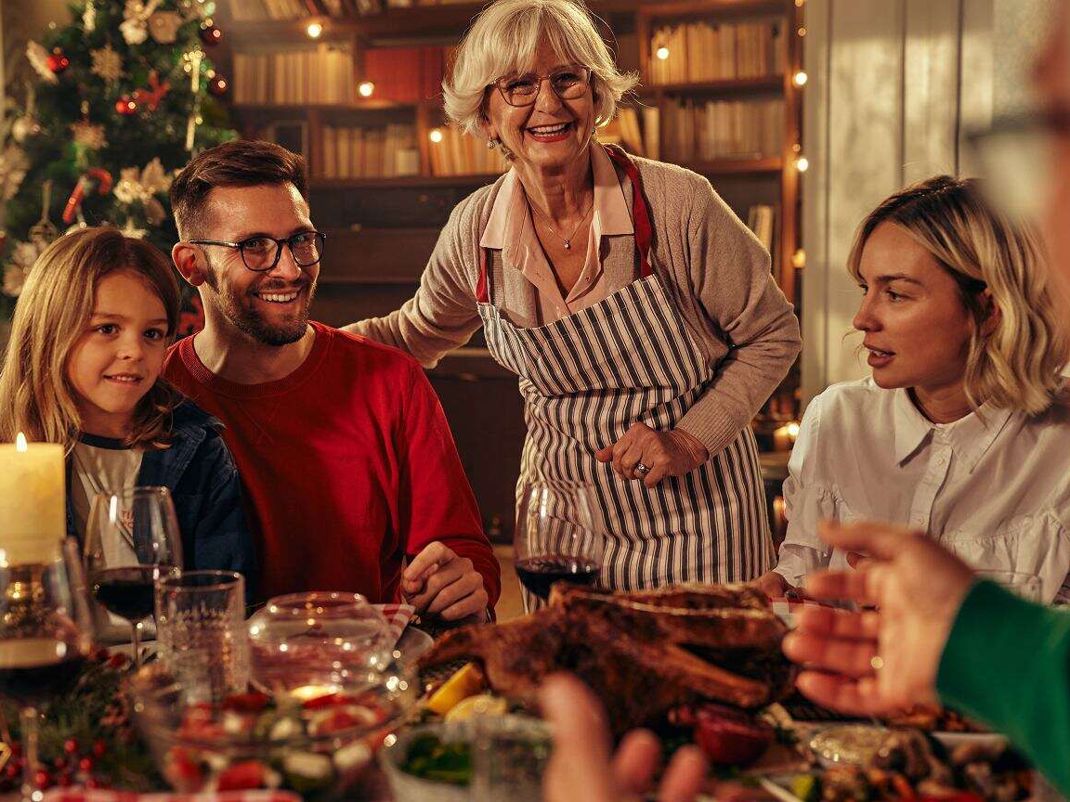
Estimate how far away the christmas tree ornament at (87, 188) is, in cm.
466.4
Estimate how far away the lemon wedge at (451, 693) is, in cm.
116.6
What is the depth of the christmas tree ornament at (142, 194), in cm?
468.4
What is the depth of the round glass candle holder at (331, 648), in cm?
116.8
